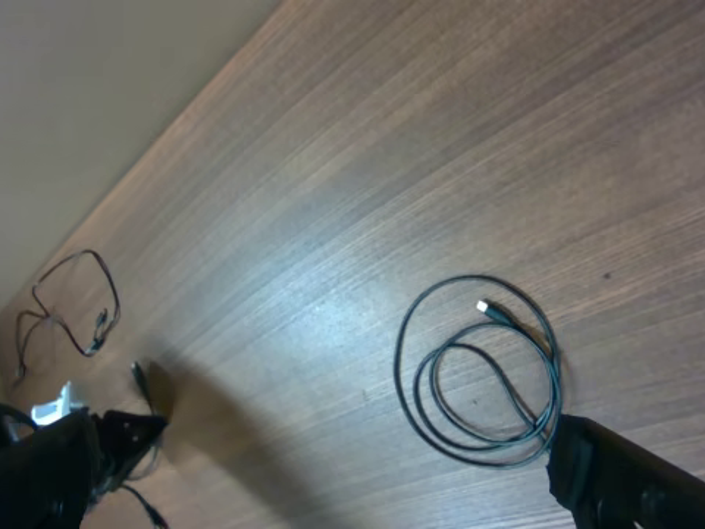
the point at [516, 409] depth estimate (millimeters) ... 376
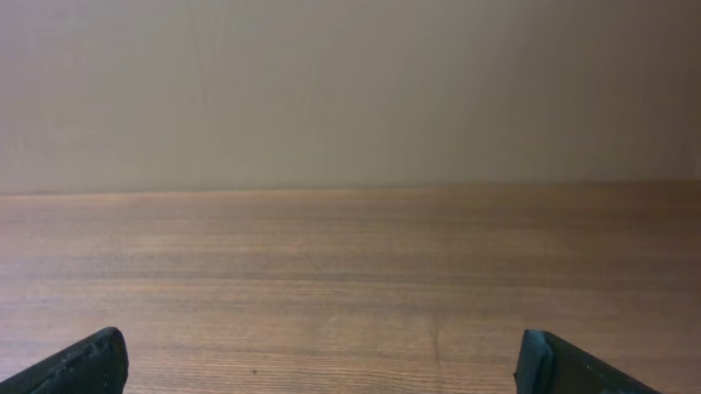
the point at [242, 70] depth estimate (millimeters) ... 567
